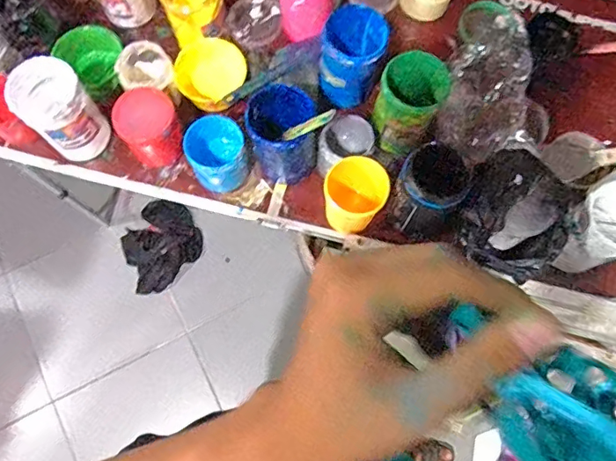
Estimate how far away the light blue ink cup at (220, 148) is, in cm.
78.4
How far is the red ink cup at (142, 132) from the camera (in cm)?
78.6
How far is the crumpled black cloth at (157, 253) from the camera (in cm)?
144.2
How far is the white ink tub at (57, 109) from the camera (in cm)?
75.4
